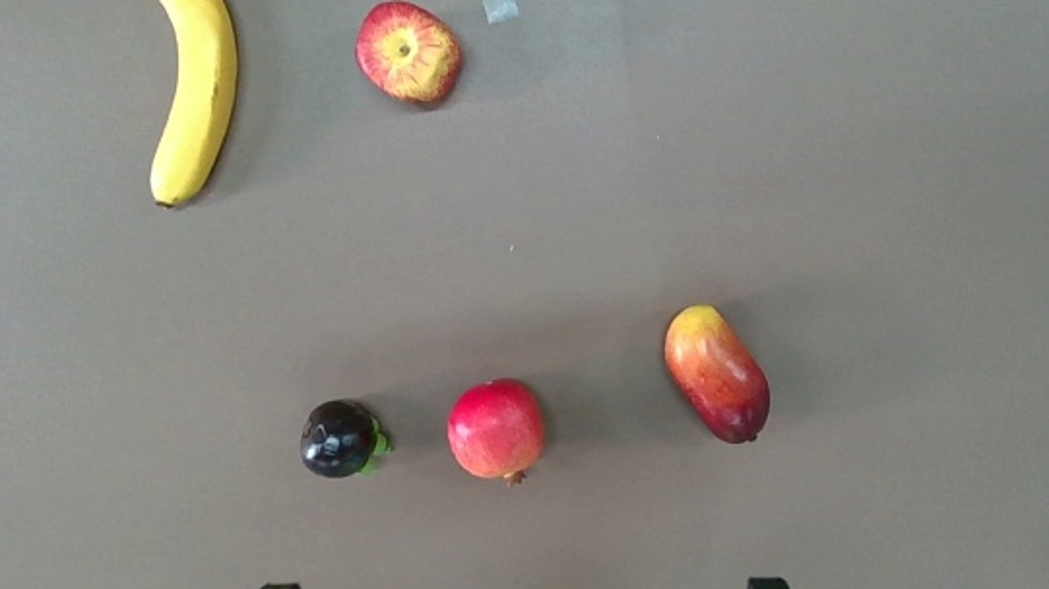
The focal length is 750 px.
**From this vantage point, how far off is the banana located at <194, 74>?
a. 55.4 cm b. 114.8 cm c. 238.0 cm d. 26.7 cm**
a. 55.4 cm

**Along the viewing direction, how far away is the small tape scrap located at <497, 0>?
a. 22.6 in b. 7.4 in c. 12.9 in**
a. 22.6 in

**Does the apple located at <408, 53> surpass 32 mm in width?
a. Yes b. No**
a. Yes

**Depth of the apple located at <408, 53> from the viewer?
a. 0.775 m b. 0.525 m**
b. 0.525 m

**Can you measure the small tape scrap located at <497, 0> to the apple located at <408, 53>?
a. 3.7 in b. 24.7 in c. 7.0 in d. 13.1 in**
a. 3.7 in

